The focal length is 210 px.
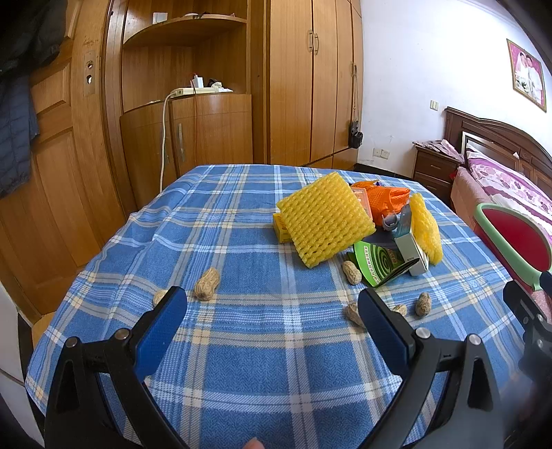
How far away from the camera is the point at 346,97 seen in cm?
140.6

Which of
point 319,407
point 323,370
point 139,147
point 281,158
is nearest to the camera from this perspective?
point 319,407

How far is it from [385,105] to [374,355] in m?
2.325

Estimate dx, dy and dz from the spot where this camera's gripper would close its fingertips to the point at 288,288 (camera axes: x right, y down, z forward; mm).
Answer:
(13, 16, 45)

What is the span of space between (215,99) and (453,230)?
2.737 feet

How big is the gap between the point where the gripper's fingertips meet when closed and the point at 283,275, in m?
0.059

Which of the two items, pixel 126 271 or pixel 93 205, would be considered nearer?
pixel 126 271

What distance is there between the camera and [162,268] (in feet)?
0.609

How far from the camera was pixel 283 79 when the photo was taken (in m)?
0.789

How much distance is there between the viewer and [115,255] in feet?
0.618

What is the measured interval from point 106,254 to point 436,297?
1.168ft

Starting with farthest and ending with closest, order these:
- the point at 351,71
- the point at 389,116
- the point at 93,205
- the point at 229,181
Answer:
the point at 389,116 > the point at 351,71 > the point at 93,205 > the point at 229,181

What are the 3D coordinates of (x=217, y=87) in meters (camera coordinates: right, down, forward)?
(-0.247, -0.627, 0.767)

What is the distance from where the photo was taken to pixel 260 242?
228 millimetres

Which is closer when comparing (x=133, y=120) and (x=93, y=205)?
(x=93, y=205)

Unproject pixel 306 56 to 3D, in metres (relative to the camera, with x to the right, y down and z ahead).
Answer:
(0.174, -0.907, 0.835)

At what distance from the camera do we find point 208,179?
0.395m

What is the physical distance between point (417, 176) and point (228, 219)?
1.892 metres

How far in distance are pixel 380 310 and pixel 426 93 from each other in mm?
2353

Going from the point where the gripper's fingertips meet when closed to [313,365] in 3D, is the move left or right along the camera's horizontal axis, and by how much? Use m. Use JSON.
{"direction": "right", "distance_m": 0.027}

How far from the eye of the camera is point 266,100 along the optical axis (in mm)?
778

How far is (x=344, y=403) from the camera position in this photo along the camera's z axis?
0.090m

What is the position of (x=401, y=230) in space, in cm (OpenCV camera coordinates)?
(12.8, 0.2, 18.4)

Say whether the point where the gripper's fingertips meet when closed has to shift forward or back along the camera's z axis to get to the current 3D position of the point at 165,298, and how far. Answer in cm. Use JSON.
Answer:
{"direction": "back", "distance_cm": 4.0}

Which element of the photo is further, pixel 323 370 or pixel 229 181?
pixel 229 181

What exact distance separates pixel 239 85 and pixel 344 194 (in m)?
0.864

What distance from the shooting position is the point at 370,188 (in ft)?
0.869
